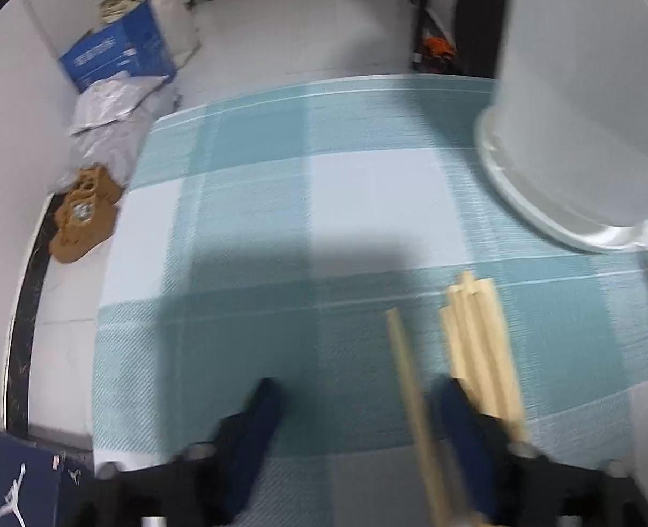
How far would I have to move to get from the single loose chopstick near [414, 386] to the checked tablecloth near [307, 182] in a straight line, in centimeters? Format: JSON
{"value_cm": 10.9}
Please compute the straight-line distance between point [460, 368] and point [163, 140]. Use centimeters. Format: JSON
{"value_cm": 22.5}
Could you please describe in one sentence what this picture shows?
A robot's or hand-held gripper reaches over a cloth-covered table holding some thin pale sticks and a whitish container, with boxes, bags and a brown shoe on the floor beyond.
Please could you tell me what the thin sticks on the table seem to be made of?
Wood or bamboo
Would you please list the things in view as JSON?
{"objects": ["checked tablecloth", "thin pale sticks", "whitish container", "dark gripper fingers", "brown shoe", "blue box", "dark blue box with a white logo", "pale plastic bags", "light tiled floor"]}
